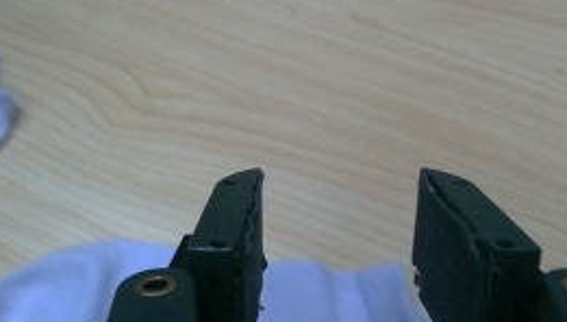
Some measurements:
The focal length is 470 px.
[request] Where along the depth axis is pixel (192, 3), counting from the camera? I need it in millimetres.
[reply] Pixel (192, 3) sits about 301 millimetres away.
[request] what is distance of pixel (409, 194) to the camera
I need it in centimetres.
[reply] About 20.0 centimetres from the camera.
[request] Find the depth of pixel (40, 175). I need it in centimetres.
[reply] Roughly 22.3 centimetres.
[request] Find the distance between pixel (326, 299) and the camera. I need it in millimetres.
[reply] Its depth is about 171 millimetres.
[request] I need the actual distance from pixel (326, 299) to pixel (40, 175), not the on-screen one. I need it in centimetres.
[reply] It's about 14.6 centimetres.
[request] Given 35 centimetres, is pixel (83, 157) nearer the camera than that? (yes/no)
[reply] Yes.
